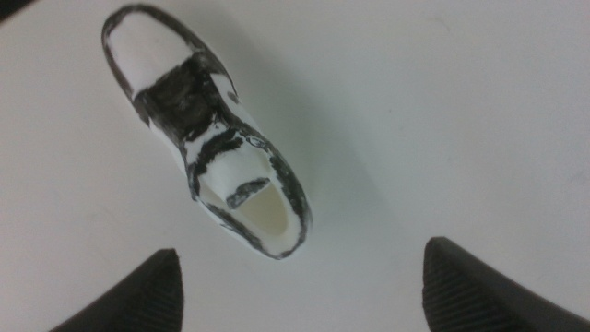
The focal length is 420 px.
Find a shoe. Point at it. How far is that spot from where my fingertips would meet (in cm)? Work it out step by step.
Where the fingertips would meet: pixel (309, 275), depth ≈ 11.9 cm
Shoe: pixel (207, 138), depth ≈ 20.7 cm
Forward = object depth − fingertip depth = 20.7 − 11.9 = 8.8 cm
Right of the fingertips ≈ -4.7 cm
Down from the fingertips ≈ -4.5 cm
Total distance = √(forward² + right² + down²) = √(8.8² + (-4.7)² + (-4.5)²) = 10.9 cm
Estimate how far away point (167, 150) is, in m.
0.266
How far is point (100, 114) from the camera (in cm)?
25.8
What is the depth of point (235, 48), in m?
0.266
